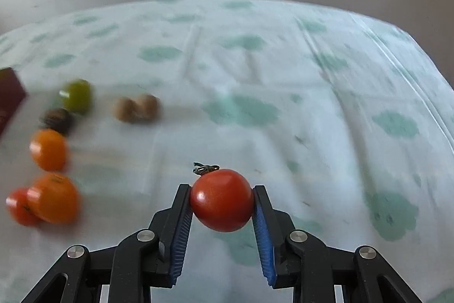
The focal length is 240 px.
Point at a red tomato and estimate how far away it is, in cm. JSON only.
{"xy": [220, 196], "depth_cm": 9.9}
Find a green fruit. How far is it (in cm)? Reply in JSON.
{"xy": [76, 94], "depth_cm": 20.4}
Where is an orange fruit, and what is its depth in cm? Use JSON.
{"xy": [52, 196], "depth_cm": 12.4}
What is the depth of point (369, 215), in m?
0.144
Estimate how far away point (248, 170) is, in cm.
17.6
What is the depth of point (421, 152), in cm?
18.0
